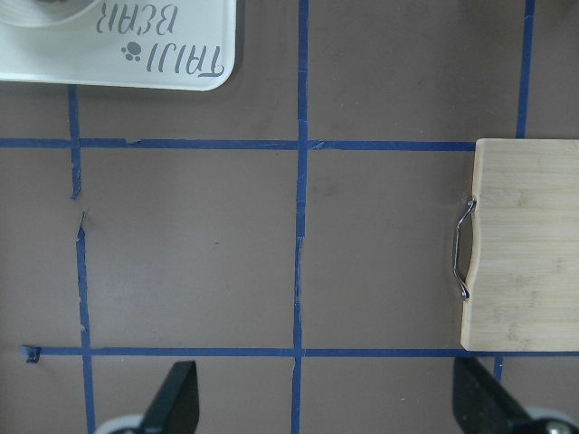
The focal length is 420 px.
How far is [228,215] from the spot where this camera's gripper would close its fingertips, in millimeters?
321

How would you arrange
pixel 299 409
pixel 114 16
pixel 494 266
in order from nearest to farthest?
pixel 114 16, pixel 494 266, pixel 299 409

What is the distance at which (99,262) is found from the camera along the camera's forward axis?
1.530 feet

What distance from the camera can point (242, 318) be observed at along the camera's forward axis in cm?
48.2

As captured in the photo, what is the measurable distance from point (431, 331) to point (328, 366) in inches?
4.98

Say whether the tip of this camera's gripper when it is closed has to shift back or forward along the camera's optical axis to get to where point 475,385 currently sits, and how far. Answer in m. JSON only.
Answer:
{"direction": "back", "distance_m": 0.033}

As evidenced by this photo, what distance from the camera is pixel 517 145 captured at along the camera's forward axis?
1.452ft

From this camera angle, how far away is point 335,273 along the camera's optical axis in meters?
0.476

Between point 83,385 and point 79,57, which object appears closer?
point 79,57

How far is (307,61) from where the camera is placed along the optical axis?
0.443 metres

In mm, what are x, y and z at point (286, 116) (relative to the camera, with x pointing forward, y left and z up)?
(451, 5, 108)

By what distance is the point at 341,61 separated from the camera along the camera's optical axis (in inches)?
17.46

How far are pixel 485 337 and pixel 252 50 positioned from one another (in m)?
0.406

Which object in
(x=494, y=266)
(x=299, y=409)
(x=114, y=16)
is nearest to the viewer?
(x=114, y=16)

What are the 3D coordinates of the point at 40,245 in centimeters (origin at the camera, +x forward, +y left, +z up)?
(46.2, 27.6, -3.1)

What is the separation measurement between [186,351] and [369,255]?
0.237m

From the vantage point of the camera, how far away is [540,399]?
501mm

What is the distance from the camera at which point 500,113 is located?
1.485 ft

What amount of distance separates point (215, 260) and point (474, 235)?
28.7 centimetres

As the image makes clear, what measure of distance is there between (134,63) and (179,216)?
0.546 feet

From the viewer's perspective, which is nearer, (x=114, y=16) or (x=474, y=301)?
(x=114, y=16)

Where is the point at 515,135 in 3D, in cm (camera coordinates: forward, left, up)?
(45.6, -24.3, 8.9)

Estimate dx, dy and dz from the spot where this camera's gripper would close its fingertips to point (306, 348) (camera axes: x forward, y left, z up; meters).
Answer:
(0.328, -0.005, -0.095)

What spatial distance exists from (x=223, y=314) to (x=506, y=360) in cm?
33.6

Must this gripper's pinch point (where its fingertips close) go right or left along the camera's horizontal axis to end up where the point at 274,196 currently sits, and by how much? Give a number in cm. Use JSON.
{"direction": "left", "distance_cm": 3.0}

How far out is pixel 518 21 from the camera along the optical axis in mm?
440
